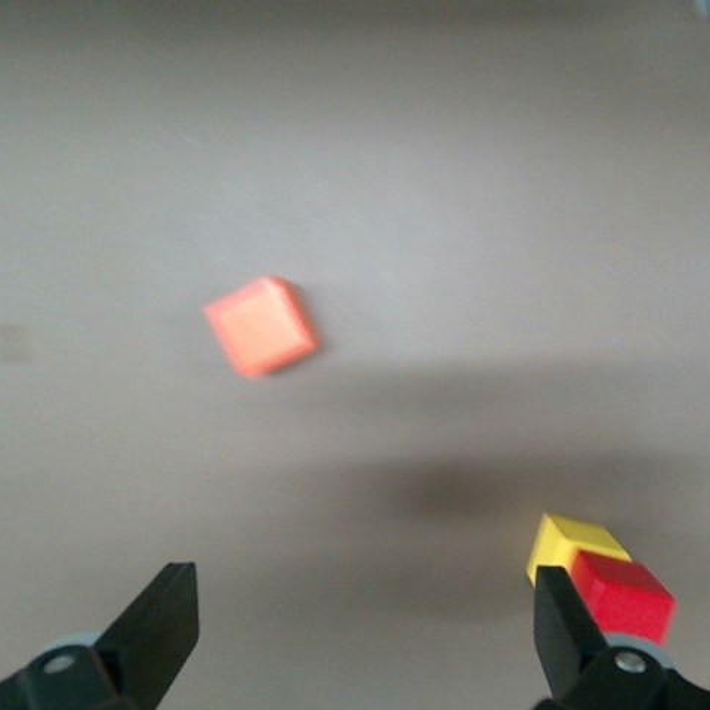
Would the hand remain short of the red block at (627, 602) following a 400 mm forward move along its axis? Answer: No
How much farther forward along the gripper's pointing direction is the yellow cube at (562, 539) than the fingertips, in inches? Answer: 9.1 in
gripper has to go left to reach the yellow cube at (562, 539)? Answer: No
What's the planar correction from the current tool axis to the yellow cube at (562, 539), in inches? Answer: 4.8 in to the right / 3.3 in down
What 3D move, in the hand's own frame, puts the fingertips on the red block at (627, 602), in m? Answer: 0.145 m to the right / 0.098 m down / 0.171 m forward
